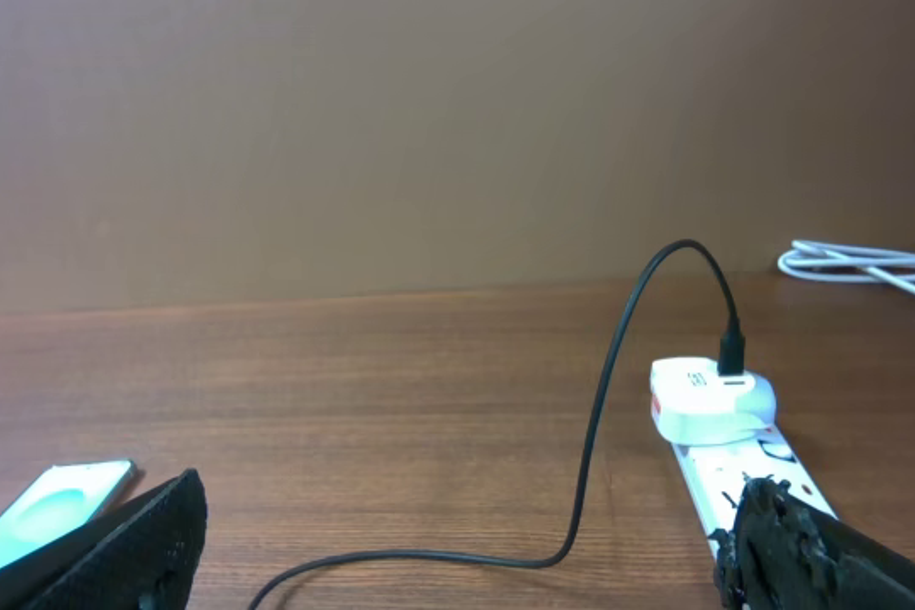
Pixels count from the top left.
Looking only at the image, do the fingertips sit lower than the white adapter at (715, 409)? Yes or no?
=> Yes
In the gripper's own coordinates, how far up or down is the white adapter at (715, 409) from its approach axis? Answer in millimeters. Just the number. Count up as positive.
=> -118
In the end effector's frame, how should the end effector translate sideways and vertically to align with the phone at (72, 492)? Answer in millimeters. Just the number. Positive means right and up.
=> [-265, -191]
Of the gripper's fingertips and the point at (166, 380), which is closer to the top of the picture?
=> The point at (166, 380)
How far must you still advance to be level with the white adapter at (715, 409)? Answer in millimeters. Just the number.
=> 196
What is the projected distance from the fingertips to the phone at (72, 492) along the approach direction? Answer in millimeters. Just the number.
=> 201
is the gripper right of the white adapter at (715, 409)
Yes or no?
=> No
